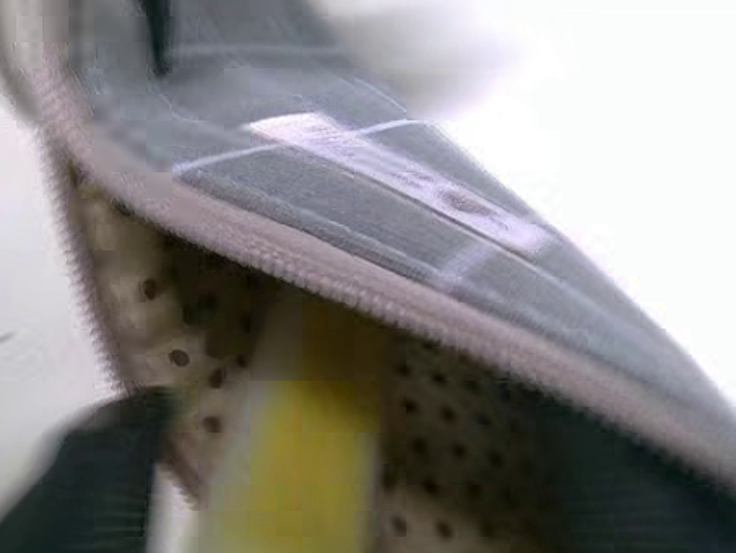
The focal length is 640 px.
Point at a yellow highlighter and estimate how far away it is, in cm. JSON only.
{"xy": [281, 456], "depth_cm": 9.4}
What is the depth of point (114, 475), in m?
0.076
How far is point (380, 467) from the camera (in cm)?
10.2
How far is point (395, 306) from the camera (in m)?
0.070
